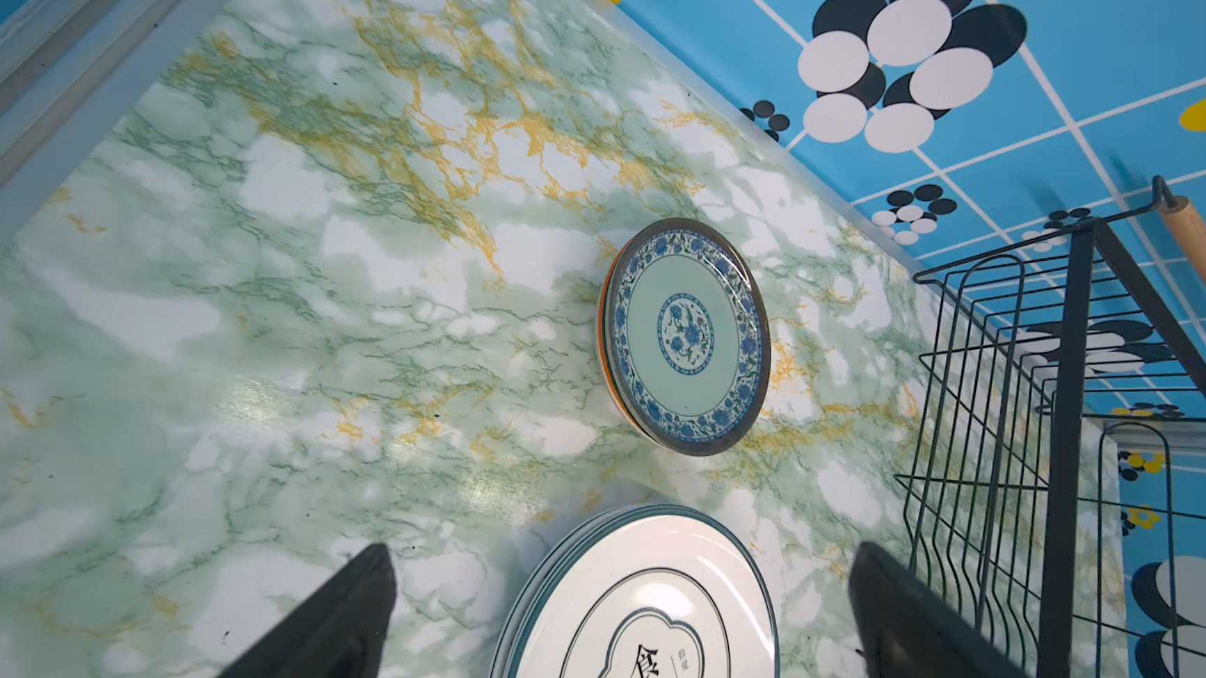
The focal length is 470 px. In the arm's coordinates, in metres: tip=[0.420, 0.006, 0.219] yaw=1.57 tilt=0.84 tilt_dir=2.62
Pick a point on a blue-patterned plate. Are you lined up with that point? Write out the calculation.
Blue-patterned plate: at (685, 321)
Going straight down, the gripper lands at: (440, 475)
Offset right in the picture ~ 0.155 m
Offset up in the picture ~ 0.093 m
Picture right, in the arm's axes = (cos(yaw), sin(yaw)) = (cos(1.57), sin(1.57)) = (0.001, 1.000)
Picture up, in the arm's axes = (-sin(yaw), cos(yaw)) = (-1.000, 0.001)
Move = offset right * picture right + offset up * picture up = 0.155 * (0.001, 1.000) + 0.093 * (-1.000, 0.001) = (-0.093, 0.155) m
Goal = tip + move = (0.420, 0.006) + (-0.093, 0.155) = (0.327, 0.161) m
Distance to move = sqrt((-0.093)**2 + 0.155**2) = 0.181 m
Lined up (within 0.02 m)? 0.181 >= 0.02, so no
